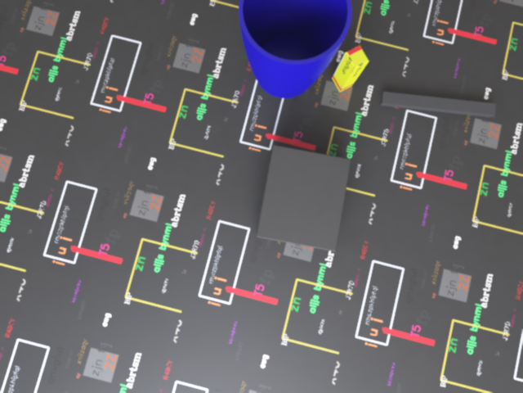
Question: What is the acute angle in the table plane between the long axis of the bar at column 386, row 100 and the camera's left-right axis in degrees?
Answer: 6

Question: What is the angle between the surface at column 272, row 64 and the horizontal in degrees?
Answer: 89

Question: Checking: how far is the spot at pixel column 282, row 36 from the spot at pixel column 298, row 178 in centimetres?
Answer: 15.0

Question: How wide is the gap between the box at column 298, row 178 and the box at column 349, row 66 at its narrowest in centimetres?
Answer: 7.3

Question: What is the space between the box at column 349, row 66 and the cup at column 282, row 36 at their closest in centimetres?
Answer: 0.9

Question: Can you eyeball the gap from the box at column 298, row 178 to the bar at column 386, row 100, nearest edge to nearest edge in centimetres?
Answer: 7.3

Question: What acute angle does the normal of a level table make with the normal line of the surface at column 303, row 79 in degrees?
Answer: 84

